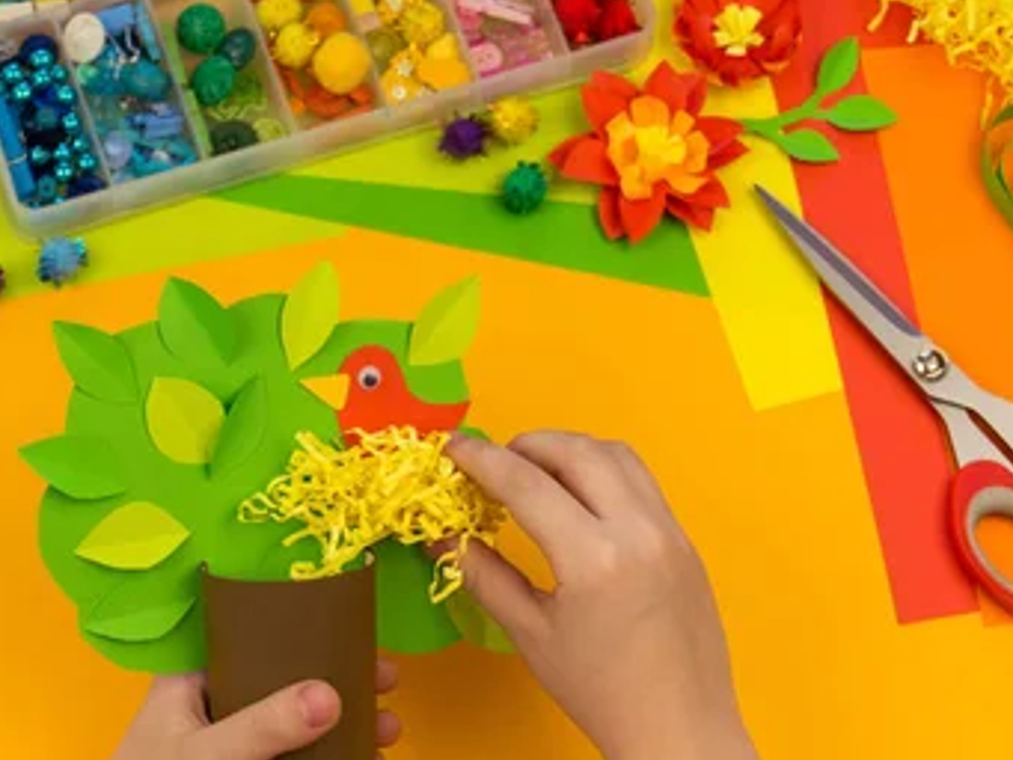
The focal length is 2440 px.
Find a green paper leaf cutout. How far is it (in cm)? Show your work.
Pixel: (141, 610)
Edge pixels: (84, 627), (194, 592)
Apparent size = sqrt((194 - 84)^2 + (627 - 592)^2) = 115 px
Physical size: about 3.3 cm
Depth = focal length * physical size / apparent size = 2440 * 3.3 / 115 = 70.0 cm
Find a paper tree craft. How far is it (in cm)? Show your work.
Pixel: (221, 449)
Edge pixels: (49, 568), (476, 307)
Apparent size = sqrt((476 - 49)^2 + (568 - 307)^2) = 500 px
Physical size: about 14.5 cm
Depth = focal length * physical size / apparent size = 2440 * 14.5 / 500 = 70.8 cm
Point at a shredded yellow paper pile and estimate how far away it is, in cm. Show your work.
Pixel: (378, 503)
Edge pixels: (248, 500), (503, 512)
Apparent size = sqrt((503 - 248)^2 + (512 - 500)^2) = 255 px
Physical size: about 7.2 cm
Depth = focal length * physical size / apparent size = 2440 * 7.2 / 255 = 68.9 cm
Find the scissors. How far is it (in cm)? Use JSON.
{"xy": [999, 446], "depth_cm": 80.6}
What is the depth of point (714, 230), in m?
0.837
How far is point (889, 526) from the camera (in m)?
0.808
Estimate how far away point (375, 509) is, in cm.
68.9
